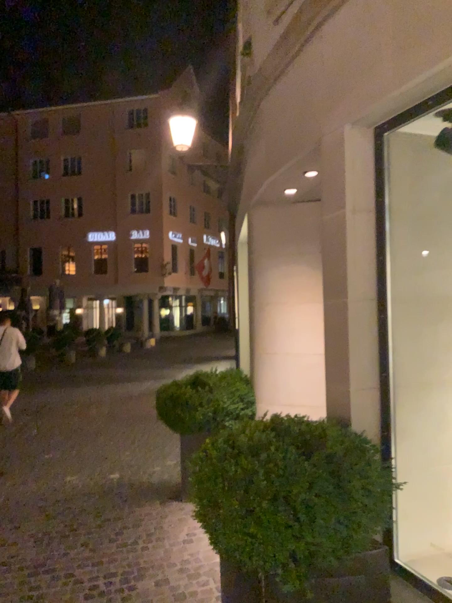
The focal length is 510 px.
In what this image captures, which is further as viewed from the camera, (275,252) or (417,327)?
(275,252)

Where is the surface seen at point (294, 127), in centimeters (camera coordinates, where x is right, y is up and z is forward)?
(43, 104, 313)

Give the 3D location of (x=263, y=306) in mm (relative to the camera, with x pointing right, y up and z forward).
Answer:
(352, -103, 4598)

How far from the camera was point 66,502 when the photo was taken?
455 cm

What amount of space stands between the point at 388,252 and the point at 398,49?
1002mm

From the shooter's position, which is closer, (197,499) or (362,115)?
(197,499)

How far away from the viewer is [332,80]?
266 centimetres

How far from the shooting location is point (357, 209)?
2.66 meters

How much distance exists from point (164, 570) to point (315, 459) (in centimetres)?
183

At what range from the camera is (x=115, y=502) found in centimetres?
453

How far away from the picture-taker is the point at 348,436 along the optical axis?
7.60ft

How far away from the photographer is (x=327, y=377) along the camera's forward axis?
2592 mm

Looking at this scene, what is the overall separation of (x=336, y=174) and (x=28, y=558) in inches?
129

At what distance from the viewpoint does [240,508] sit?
2102 millimetres

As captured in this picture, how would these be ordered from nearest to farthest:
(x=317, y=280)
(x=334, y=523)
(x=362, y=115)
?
1. (x=334, y=523)
2. (x=362, y=115)
3. (x=317, y=280)

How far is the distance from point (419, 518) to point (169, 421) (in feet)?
7.97

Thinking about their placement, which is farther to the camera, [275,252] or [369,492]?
[275,252]

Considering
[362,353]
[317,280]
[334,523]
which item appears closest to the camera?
[334,523]

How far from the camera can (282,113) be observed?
3299mm

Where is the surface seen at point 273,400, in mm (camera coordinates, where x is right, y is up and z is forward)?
(433, -949, 4547)

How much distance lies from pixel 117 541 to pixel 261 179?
2.92 meters

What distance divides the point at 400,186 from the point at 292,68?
3.36ft

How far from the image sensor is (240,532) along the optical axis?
2.06 m
